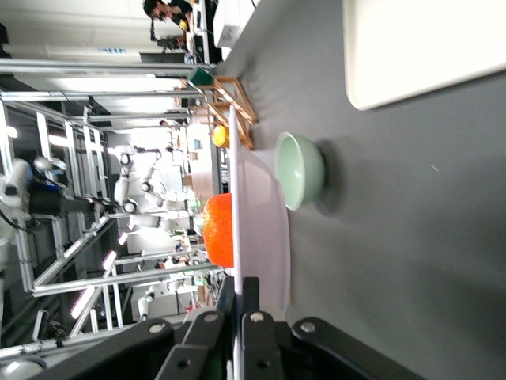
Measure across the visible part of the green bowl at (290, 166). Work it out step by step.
Physical span ≈ 13.2 cm
Edge pixels: (285, 132), (311, 200)
Span in the image = √((311 - 285)² + (200 - 132)²) = 73 px
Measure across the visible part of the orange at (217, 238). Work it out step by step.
Physical span ≈ 5.0 cm
Edge pixels: (216, 196), (218, 265)
Span in the image = √((218 - 216)² + (265 - 196)²) = 69 px
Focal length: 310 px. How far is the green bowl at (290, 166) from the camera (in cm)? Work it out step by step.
Distance = focal length · physical span / span in the image = 310 · 13.2 / 73 = 56.1 cm
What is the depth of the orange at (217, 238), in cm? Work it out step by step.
Distance = focal length · physical span / span in the image = 310 · 5.0 / 69 = 22.5 cm
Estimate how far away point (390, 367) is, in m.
0.090
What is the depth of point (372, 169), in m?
0.402
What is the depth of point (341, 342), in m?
0.102
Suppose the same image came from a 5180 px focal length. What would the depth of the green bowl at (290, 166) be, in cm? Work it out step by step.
Distance = focal length · physical span / span in the image = 5180 · 13.2 / 73 = 936.7 cm
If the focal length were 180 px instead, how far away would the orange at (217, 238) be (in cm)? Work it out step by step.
Distance = focal length · physical span / span in the image = 180 · 5.0 / 69 = 13.0 cm
